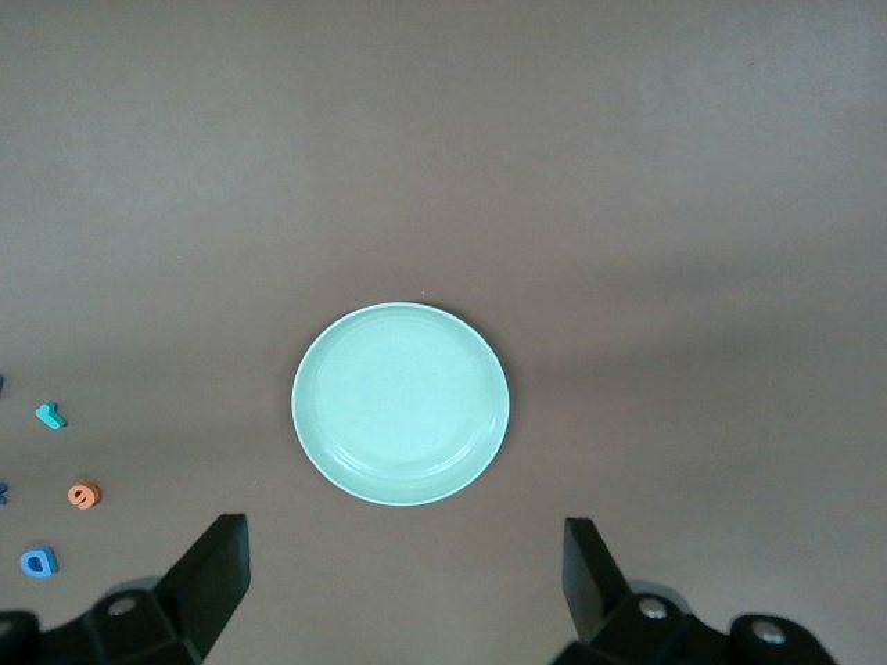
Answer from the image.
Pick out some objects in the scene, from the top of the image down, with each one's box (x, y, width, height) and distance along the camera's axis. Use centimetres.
1. turquoise plate: [292, 302, 217, 204], 50.4 cm
2. blue plastic letter: [19, 546, 39, 32], 55.1 cm

